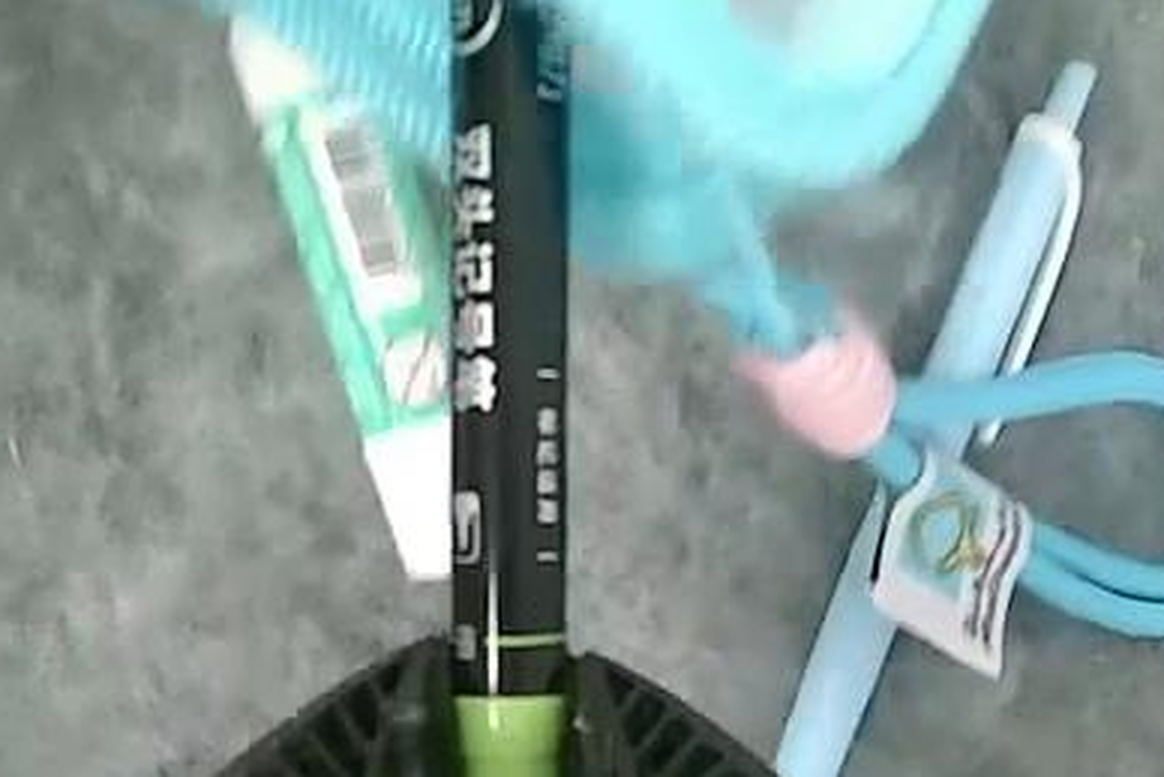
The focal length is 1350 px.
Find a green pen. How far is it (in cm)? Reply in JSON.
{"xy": [508, 43], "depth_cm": 12.9}
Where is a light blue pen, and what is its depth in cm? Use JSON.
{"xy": [1015, 259], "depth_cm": 21.7}
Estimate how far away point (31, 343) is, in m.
0.204
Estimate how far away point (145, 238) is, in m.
0.203
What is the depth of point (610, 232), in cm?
15.4
